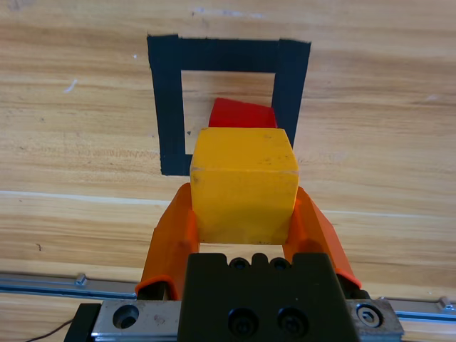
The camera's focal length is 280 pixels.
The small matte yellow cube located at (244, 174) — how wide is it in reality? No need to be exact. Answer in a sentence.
The real width of the small matte yellow cube located at (244, 174) is roughly 0.04 metres.
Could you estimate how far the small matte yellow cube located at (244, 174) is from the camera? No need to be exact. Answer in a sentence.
The range from the camera to the small matte yellow cube located at (244, 174) is 0.11 metres.
